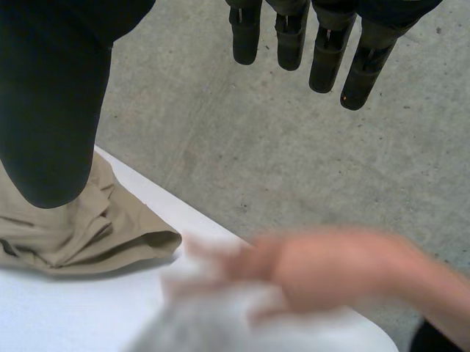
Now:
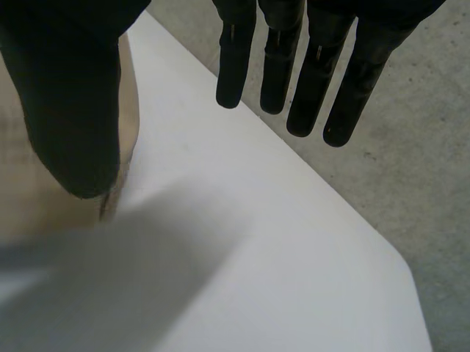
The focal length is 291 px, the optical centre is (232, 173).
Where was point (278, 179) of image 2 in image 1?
[248, 290]
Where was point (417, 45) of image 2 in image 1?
[336, 145]
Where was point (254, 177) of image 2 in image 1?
[225, 298]
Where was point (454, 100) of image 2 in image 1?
[379, 183]
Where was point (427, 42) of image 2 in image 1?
[343, 142]
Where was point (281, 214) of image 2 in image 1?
[257, 330]
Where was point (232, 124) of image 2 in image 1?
[195, 244]
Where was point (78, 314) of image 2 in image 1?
out of view
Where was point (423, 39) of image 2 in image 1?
[339, 140]
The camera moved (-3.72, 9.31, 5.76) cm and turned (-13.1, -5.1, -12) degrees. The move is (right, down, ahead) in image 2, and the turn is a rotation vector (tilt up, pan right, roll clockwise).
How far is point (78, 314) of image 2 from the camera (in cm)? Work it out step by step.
Match in image 1: out of view, so can't triangulate
Estimated depth ≈ 23.2 cm
